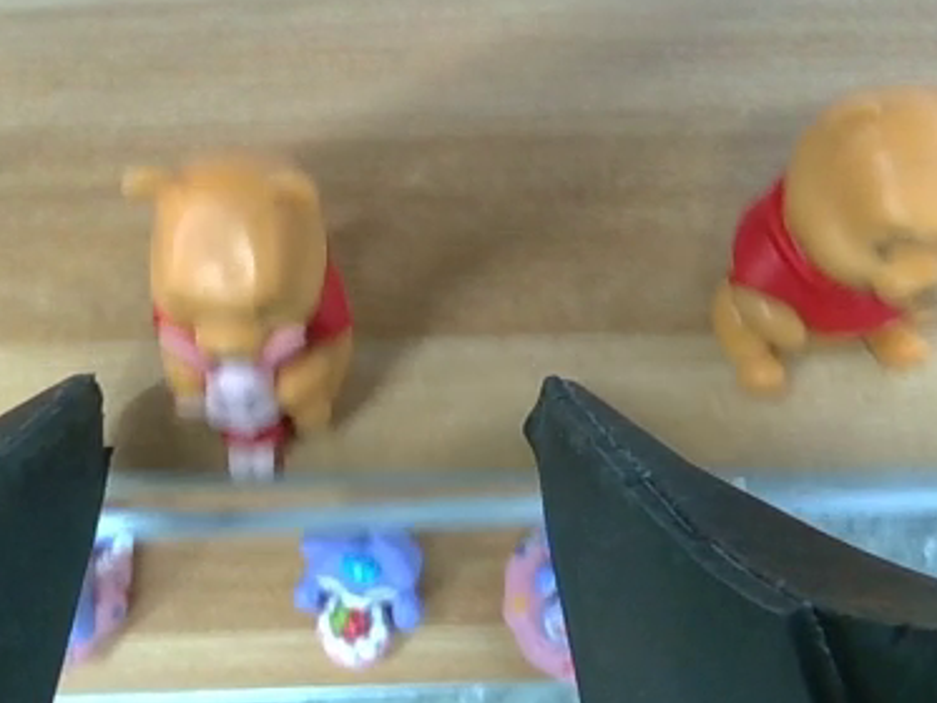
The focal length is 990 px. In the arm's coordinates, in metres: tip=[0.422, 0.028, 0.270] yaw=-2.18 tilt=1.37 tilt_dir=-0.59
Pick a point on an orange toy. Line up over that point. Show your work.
Orange toy: at (882, 197)
Going straight down, the gripper lands at: (319, 403)
Gap right in the image: about 0.072 m
Gap up in the image: about 0.012 m
Image right, in the arm's axes = (cos(yaw), sin(yaw)) = (cos(-2.18), sin(-2.18)) = (-0.572, -0.820)
Image up, in the arm's axes = (-sin(yaw), cos(yaw)) = (0.820, -0.572)
Move = gap right * image right + gap up * image up = 0.072 * (-0.572, -0.820) + 0.012 * (0.820, -0.572) = (-0.031, -0.066) m
Target = tip + move = (0.422, 0.028) + (-0.031, -0.066) = (0.391, -0.038) m
Distance to move = sqrt((-0.031)^2 + (-0.066)^2) = 0.073 m
Lined up before the move (within 0.02 m)? 0.073 >= 0.02, so no
